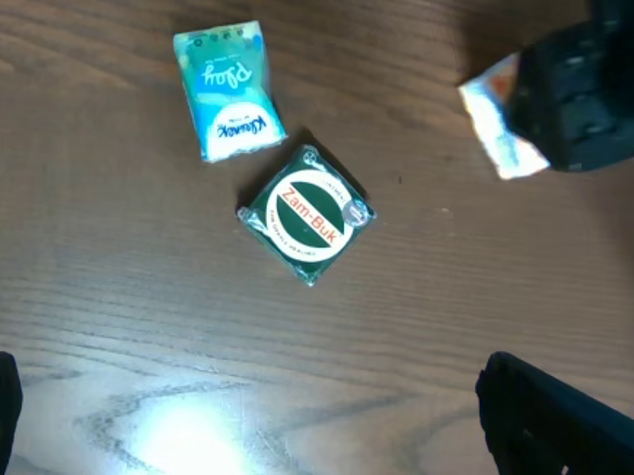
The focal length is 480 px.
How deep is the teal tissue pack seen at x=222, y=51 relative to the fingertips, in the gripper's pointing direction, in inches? 8.5 in.
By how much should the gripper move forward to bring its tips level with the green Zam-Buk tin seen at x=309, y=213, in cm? 19.1 cm.
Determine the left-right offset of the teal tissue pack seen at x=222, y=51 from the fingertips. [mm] Left 15 mm.
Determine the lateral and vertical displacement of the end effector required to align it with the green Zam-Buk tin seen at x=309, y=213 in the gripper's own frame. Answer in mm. Right 38 mm, down 56 mm.
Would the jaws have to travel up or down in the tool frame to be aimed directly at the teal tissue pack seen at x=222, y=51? Up.
